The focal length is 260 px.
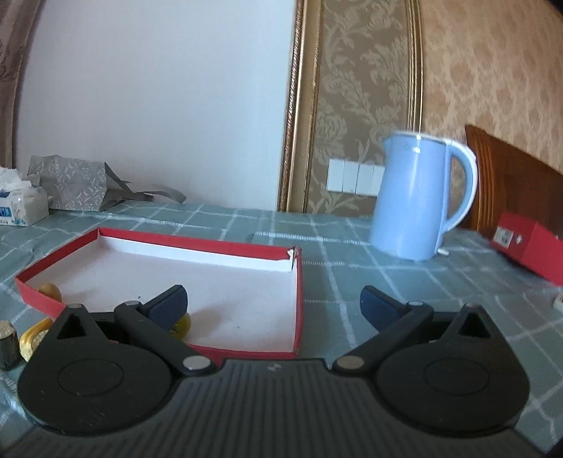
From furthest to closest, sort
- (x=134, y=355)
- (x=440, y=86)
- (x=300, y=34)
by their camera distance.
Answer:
(x=440, y=86)
(x=300, y=34)
(x=134, y=355)

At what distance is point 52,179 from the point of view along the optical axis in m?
0.47

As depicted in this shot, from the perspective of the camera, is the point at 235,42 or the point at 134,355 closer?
the point at 134,355

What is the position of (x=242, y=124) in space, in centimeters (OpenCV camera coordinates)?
(-9.4, -29.9, 75.7)

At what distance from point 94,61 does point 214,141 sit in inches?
23.81

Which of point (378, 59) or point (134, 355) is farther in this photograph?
point (378, 59)

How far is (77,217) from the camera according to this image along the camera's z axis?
0.47 m

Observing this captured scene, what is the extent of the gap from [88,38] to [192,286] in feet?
3.49

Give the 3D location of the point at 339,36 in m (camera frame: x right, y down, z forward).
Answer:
(0.190, -0.536, 0.598)

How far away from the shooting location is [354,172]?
70.9cm

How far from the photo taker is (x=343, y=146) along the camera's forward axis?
0.69 metres

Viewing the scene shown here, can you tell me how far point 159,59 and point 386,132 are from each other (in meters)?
0.76

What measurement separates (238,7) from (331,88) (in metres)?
0.43

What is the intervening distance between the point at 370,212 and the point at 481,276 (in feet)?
1.34

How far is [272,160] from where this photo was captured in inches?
31.03

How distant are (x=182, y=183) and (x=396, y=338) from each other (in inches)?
32.43

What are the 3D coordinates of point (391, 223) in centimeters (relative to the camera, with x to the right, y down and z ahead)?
(21.9, 0.2, 45.3)

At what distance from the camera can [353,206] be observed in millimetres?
735

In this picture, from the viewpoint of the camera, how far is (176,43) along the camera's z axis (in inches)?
26.45

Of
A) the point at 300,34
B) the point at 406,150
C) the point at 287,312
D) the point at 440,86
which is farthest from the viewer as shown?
the point at 440,86

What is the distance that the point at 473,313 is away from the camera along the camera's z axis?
6.7 cm

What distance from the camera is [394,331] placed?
0.07 metres

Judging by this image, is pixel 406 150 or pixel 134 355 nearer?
pixel 134 355
